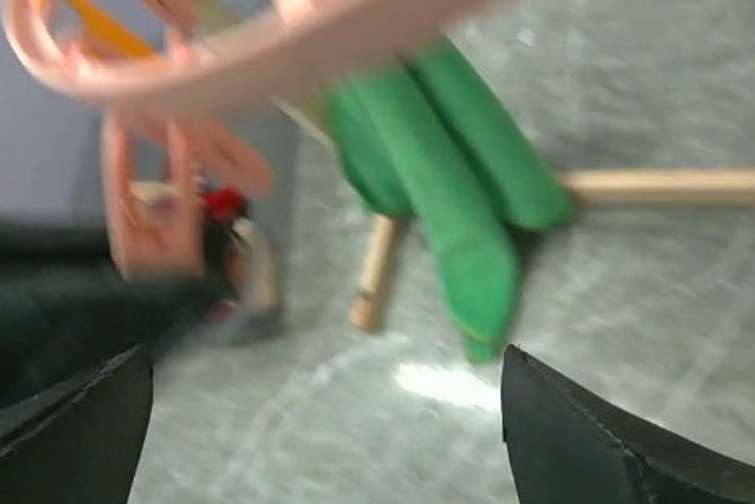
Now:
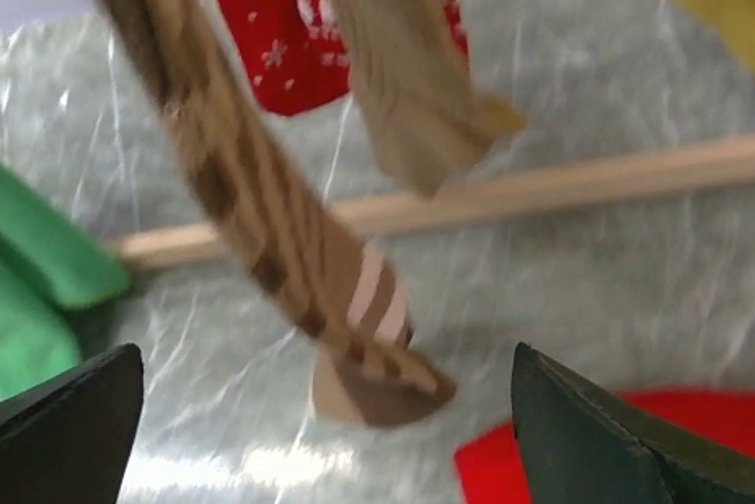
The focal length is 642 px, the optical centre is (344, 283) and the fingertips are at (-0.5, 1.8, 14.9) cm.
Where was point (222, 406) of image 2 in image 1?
[630, 326]
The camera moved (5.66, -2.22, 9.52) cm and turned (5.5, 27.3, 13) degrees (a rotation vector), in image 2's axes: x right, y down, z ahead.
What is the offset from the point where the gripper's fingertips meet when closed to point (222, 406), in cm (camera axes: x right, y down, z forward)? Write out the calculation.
Same point in image 1: (630, 326)
Lens distortion: small
With the camera's turn undone = (630, 326) rotated by (-5.5, -27.3, -13) degrees = (319, 355)
Shift in x = 319 - 222 = 97 px
Pixels from centre = 319 - 344 = -25 px
Depth = (focal length * move right - pixels from centre * move ahead) / shift = (642 * 5.66 - (-25) * 9.52) / 97 = (3633.72 - (-238)) / 97 = 3871.72 / 97 = 39.9 cm
Right of the camera = (x - centre x) * depth / focal length = (222 - 344) * 39.9 / 642 = -7.6 cm
Down from the camera = (y - centre y) * depth / focal length = (406 - 283) * 39.9 / 642 = 7.6 cm
Offset = (right, down, depth) - fingertips = (-7.6, 7.6, 39.9) - (-0.5, 1.8, 14.9) = (-7.1, 5.8, 25.0) cm
Between the fingers? no
